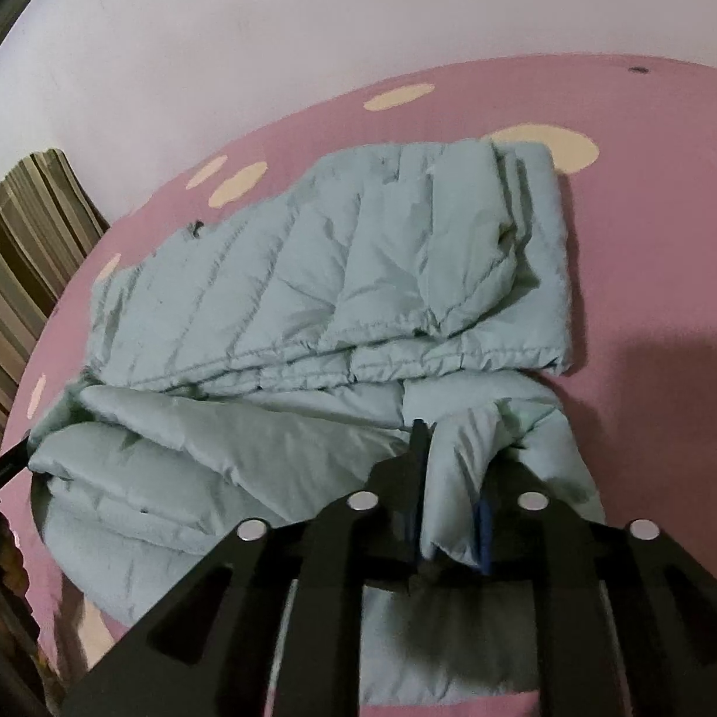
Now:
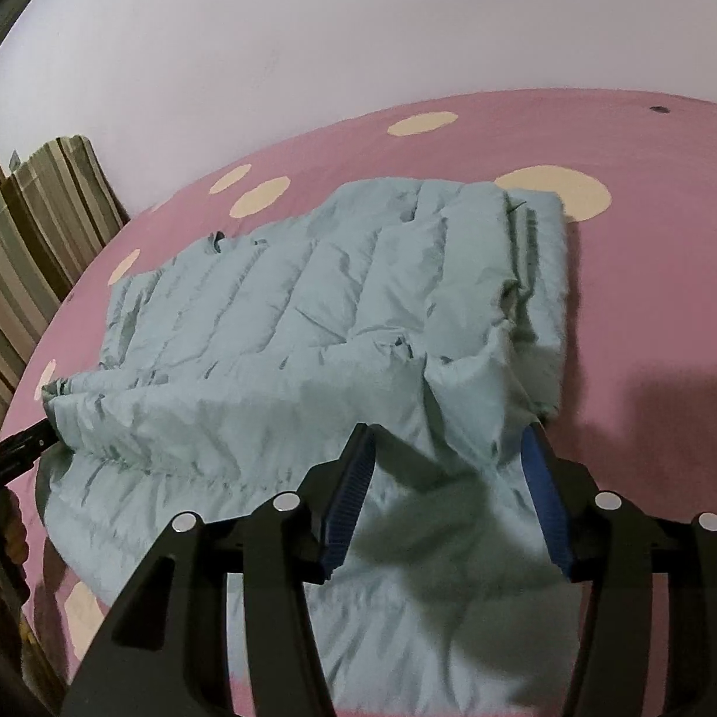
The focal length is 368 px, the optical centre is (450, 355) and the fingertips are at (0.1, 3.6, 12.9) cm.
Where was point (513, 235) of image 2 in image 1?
[504, 181]
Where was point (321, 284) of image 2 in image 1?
[305, 252]
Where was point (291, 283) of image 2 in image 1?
[273, 255]
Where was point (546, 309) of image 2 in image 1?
[546, 253]
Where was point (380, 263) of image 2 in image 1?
[366, 223]
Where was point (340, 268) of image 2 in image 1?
[324, 233]
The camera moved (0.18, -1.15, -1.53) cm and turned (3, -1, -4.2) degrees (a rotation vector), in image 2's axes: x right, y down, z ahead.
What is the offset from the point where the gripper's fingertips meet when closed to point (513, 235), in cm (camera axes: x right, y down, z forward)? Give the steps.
In image 1: (504, 181)
Lens distortion: too large to triangulate
Depth by eye ≈ 20.7 cm
Right of the camera ≈ 3.7 cm
Down from the camera ≈ -7.1 cm
Offset = (right, down, depth) - fingertips = (3.7, -7.1, 20.7) - (0.1, 3.6, 12.9) = (3.6, -10.7, 7.8) cm
Would the fingertips close on that exact spot? no
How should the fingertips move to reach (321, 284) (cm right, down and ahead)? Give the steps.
In image 1: (305, 252)
Lens distortion: too large to triangulate
Depth by eye ≈ 22.3 cm
Right of the camera ≈ -8.3 cm
Down from the camera ≈ -4.5 cm
Offset = (right, down, depth) - fingertips = (-8.3, -4.5, 22.3) - (0.1, 3.6, 12.9) = (-8.4, -8.1, 9.4) cm
Would the fingertips close on that exact spot? no
